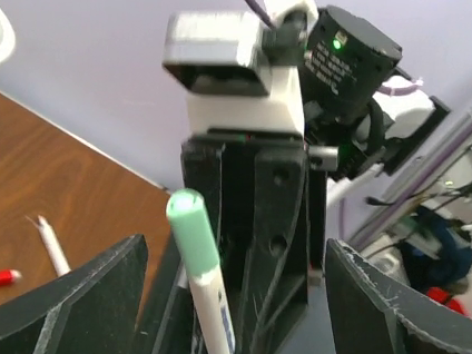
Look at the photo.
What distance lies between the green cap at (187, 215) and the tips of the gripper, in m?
0.021
